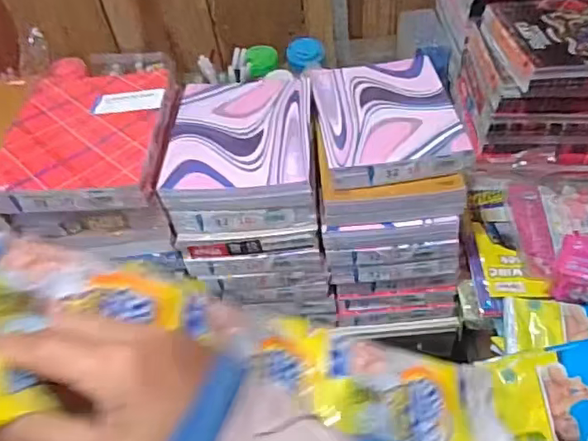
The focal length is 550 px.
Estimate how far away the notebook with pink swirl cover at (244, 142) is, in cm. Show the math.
Edge pixels: (164, 158), (312, 157)
True size ≈ 17.5 cm
Apparent size = √((312 − 164)² + (158 − 157)²) = 148 px
Distance = focal length × true size ÷ apparent size = 550 × 17.5 ÷ 148 = 65.0 cm
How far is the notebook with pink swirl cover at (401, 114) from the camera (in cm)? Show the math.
Edge pixels: (319, 132), (455, 109)
True size ≈ 16.7 cm
Apparent size = √((455 − 319)² + (132 − 109)²) = 138 px
Distance = focal length × true size ÷ apparent size = 550 × 16.7 ÷ 138 = 66.6 cm
